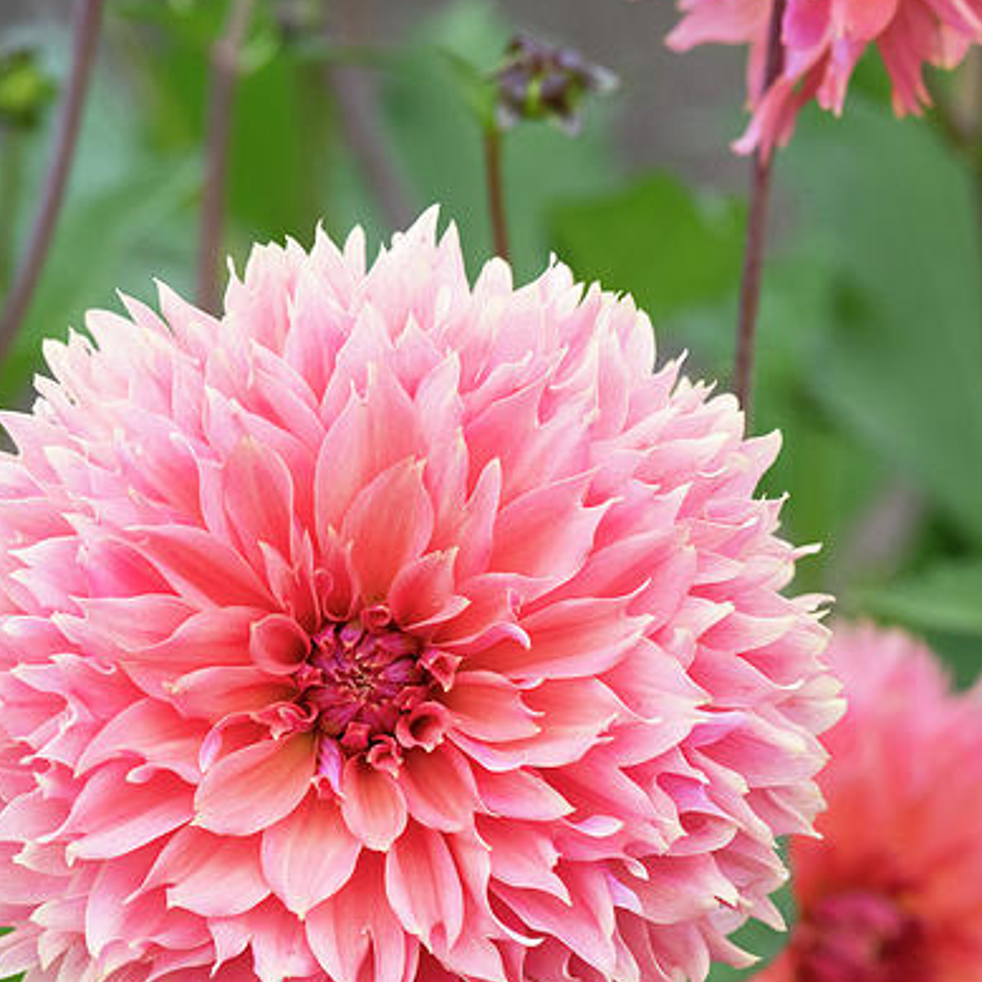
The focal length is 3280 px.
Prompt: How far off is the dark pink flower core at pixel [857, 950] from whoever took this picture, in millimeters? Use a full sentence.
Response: The camera is separated from the dark pink flower core at pixel [857, 950] by 601 mm.

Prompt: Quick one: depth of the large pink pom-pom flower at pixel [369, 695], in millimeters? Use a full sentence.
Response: The range from the camera to the large pink pom-pom flower at pixel [369, 695] is 501 mm.

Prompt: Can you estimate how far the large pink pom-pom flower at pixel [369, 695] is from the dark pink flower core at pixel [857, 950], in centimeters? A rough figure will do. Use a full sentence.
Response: The dark pink flower core at pixel [857, 950] and the large pink pom-pom flower at pixel [369, 695] are 14 cm apart.

